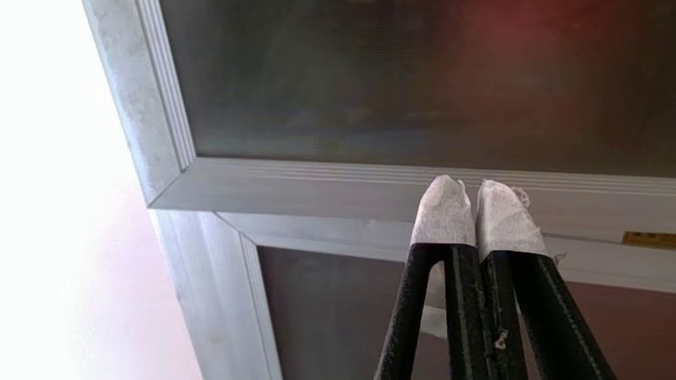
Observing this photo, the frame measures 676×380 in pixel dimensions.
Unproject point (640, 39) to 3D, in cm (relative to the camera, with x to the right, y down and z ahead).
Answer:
(12.1, -6.0, 24.7)

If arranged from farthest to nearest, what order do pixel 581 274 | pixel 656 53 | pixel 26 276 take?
pixel 26 276
pixel 581 274
pixel 656 53

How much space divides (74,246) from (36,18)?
0.299 metres

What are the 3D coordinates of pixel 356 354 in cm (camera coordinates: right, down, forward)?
(1.5, 12.2, 47.4)

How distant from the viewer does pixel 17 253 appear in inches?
34.34

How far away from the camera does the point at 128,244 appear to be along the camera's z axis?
2.634ft

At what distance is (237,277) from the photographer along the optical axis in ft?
1.478

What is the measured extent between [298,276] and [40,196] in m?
0.474

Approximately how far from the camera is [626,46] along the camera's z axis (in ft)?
0.821

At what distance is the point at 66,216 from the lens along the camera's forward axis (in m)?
0.802

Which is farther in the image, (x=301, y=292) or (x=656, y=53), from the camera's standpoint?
(x=301, y=292)

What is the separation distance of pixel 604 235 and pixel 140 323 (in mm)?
709

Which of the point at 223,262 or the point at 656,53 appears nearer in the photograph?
the point at 656,53

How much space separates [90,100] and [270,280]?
0.343 m

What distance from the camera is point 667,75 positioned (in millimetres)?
253

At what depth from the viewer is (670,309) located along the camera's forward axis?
360 mm

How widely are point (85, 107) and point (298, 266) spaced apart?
0.368 meters

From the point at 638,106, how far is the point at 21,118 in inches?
25.58

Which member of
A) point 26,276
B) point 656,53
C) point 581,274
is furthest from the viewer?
point 26,276

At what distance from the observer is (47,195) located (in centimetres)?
78.9

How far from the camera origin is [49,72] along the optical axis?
0.678 metres

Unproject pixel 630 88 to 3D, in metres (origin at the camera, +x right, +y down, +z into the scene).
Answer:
(0.123, -0.043, 0.260)
